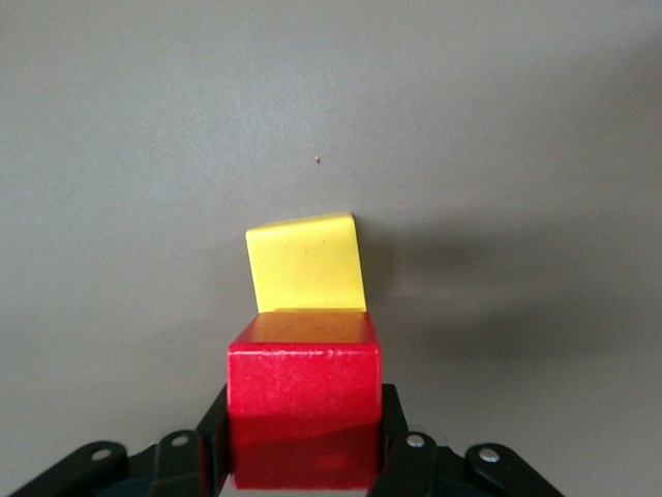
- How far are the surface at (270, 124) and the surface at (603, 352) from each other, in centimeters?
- 23.1 cm.
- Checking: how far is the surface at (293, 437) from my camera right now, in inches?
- 5.1 in.
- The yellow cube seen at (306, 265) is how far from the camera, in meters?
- 0.176 m.
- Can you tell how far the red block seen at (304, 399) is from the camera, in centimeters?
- 12.9 cm.
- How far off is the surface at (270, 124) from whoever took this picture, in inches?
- 8.4 in.
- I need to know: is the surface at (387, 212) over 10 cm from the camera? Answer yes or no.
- Yes.
